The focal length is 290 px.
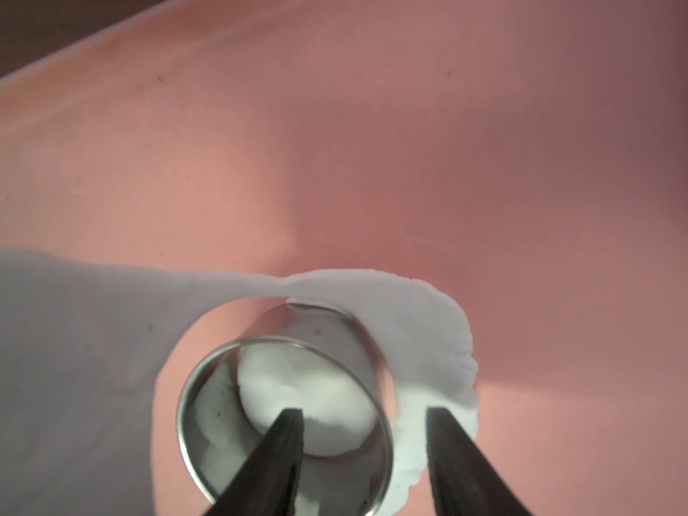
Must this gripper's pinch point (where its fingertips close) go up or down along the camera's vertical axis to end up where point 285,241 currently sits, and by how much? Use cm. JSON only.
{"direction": "up", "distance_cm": 5.8}

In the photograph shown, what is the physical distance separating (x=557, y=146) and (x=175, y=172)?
15.5 centimetres

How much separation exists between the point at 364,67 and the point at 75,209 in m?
0.14

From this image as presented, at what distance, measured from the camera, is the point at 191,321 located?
13.0 centimetres

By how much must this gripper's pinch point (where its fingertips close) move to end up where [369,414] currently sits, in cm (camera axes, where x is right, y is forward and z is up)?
(0.9, 1.9, -0.7)

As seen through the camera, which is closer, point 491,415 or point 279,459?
point 279,459

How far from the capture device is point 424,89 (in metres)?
0.11

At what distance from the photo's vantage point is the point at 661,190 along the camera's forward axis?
0.360 ft

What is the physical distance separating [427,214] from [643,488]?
0.483 feet

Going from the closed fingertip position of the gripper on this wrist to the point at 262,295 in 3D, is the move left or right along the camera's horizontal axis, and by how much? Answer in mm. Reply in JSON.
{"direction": "left", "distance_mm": 37}

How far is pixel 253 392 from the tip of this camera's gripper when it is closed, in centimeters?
4.3

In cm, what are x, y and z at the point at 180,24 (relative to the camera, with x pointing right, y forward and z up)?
(-6.6, 11.8, 8.8)

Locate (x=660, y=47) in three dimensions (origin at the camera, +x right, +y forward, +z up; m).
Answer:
(0.114, 0.104, 0.071)

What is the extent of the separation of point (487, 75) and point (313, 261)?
95 millimetres

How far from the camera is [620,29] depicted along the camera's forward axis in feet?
0.34

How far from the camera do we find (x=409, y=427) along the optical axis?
120 millimetres

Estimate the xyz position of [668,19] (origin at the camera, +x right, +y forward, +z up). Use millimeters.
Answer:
(115, 103, 79)

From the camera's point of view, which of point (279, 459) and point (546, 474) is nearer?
point (279, 459)

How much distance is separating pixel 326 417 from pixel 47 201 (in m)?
0.15

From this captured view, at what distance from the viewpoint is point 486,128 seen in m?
0.11

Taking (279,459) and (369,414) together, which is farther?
(369,414)

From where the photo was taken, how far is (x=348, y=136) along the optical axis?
11.7cm

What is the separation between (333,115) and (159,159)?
3.04 inches

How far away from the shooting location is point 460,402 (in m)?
0.12

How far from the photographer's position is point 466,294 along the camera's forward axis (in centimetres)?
12.1
